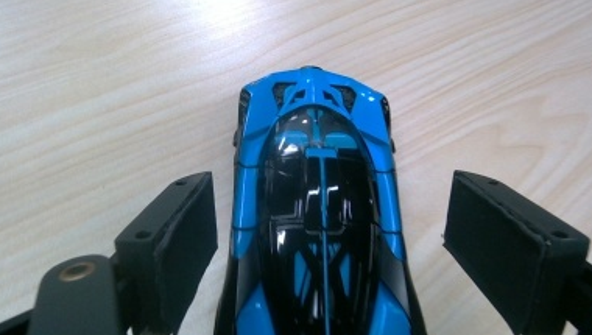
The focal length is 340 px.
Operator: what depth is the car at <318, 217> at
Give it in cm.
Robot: 11.5
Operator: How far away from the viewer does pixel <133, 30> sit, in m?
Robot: 0.194
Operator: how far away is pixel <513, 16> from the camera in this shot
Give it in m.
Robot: 0.229
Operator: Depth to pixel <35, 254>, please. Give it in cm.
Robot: 13.3
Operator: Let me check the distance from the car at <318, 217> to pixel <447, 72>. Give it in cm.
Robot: 13.8
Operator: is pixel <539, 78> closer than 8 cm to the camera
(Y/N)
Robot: N.
